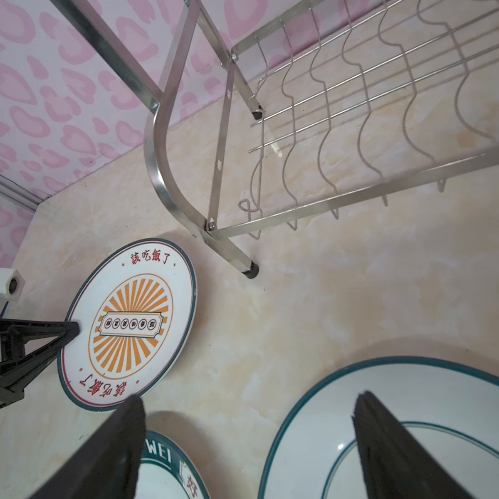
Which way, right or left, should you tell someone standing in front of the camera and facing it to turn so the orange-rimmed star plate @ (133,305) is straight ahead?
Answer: right
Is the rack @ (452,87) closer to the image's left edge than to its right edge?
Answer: no
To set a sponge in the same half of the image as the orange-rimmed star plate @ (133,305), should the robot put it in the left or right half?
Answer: left
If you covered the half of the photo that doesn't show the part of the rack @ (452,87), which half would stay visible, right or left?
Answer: right
